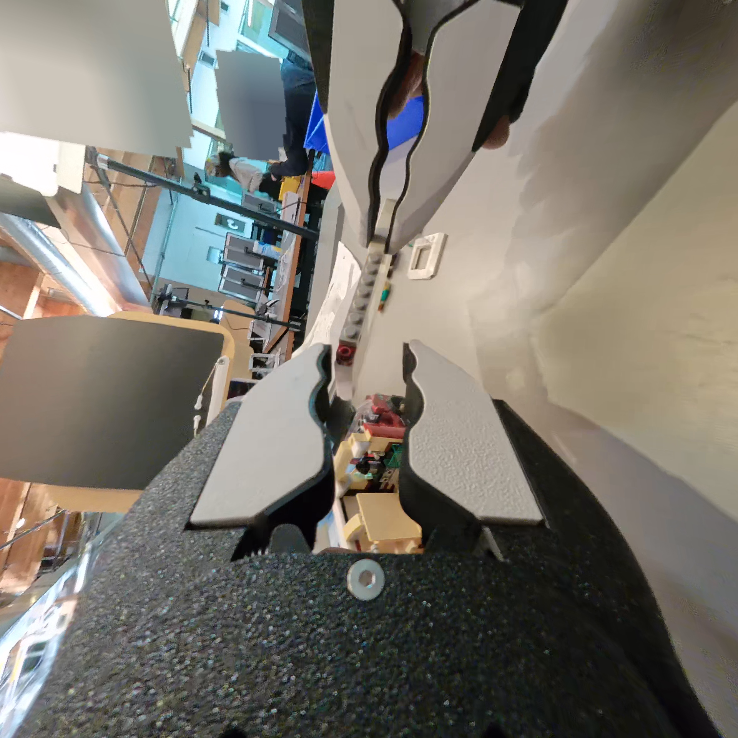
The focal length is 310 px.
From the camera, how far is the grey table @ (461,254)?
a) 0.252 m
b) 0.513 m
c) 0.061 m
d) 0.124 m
a
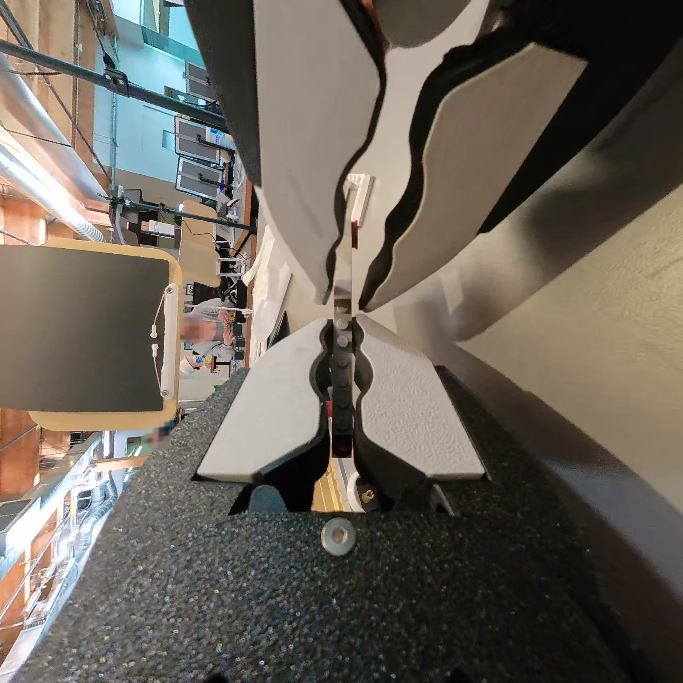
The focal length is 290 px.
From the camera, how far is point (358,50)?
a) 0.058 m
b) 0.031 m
a
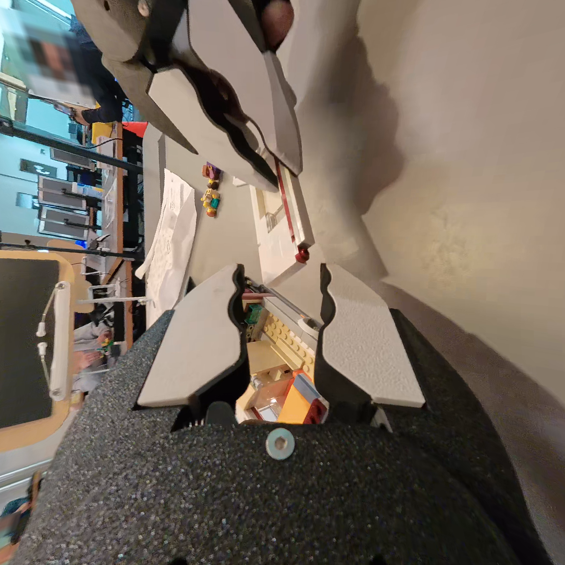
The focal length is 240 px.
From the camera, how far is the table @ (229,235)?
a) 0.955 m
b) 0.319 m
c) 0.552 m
b
